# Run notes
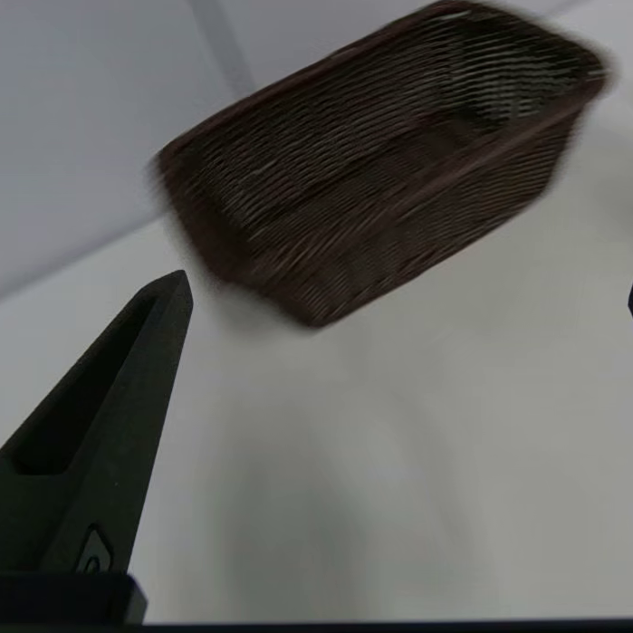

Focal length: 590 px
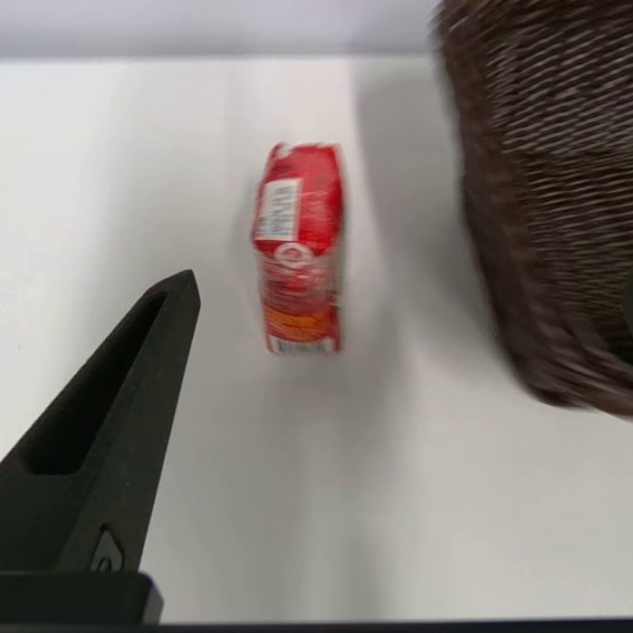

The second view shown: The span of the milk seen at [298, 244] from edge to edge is 1.2 inches.
